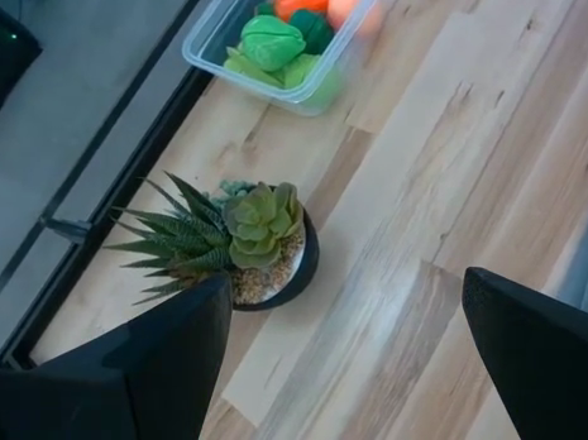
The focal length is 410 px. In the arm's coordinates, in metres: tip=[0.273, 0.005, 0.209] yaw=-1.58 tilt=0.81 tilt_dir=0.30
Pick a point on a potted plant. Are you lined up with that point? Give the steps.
Potted plant: pixel (240, 233)
Spot straight below the gripper: (415, 356)
Offset right in the image ~ -0.112 m
Offset up in the image ~ 0.084 m
Image right, in the arm's axes = (cos(yaw), sin(yaw)) = (cos(-1.58), sin(-1.58)) = (-0.009, -1.000)
Image up, in the arm's axes = (-sin(yaw), cos(yaw)) = (1.000, -0.009)
Move = offset right * image right + offset up * image up = -0.112 * (-0.009, -1.000) + 0.084 * (1.000, -0.009) = (0.085, 0.111) m
Target = tip + move = (0.273, 0.005) + (0.085, 0.111) = (0.358, 0.116) m
Distance to move = sqrt(0.085**2 + 0.111**2) = 0.140 m
Lined up (within 0.02 m)? 0.140 >= 0.02, so no
